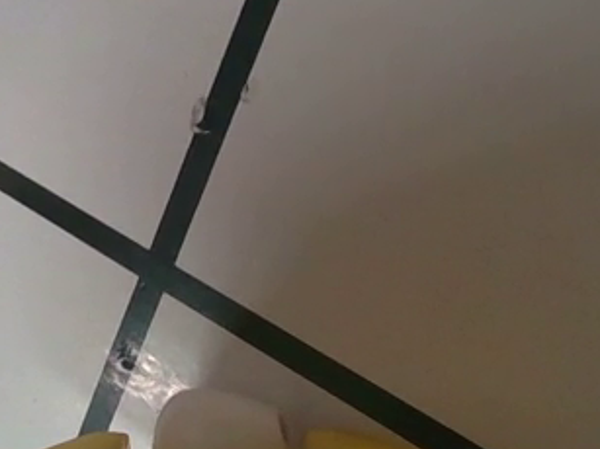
### Camera distance of the spot at x=356, y=422?
~9.3 cm

### The spot at x=432, y=307 and the spot at x=356, y=422: distance?
~1.7 cm

### In this image, is the spot at x=432, y=307 over 12 cm away from the camera?
nope

### Find the distance between the spot at x=53, y=178 and the camera.
~10.1 cm

### Kindly provide the distance between the spot at x=88, y=170 and the spot at x=262, y=166.
~2.5 cm

### From the camera, how far is the spot at x=182, y=334?
~9.9 cm

